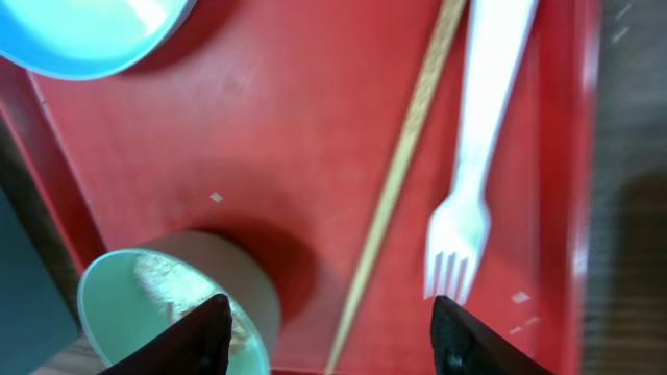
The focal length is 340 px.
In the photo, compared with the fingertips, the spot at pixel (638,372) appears lower.
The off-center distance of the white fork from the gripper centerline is 7 cm to the right.
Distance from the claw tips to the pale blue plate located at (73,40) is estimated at 20 cm.
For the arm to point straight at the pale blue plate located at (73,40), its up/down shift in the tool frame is 7 cm up.
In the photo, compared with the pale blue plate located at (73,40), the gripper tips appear lower.
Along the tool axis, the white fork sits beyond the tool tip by 7 cm.
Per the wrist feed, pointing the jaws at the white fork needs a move up.
